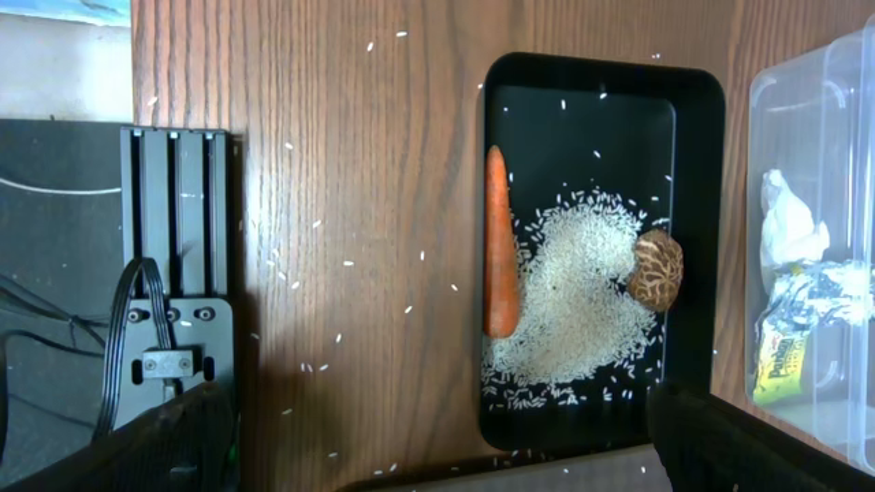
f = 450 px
Operator: tcp to the carrot at pixel column 502, row 293 along the approach axis, how far
Robot: 19.3 cm
Operator: From the wrist cam's point of view, where is the shallow black rectangular tray at pixel column 651, row 125 relative to the gripper's aim, horizontally and vertically?
Robot: 16.7 cm to the right; 0.5 cm up
Operator: find the forward offset of the shallow black rectangular tray at pixel column 651, row 125 from the fingertips along the approach axis
Robot: 28.8 cm
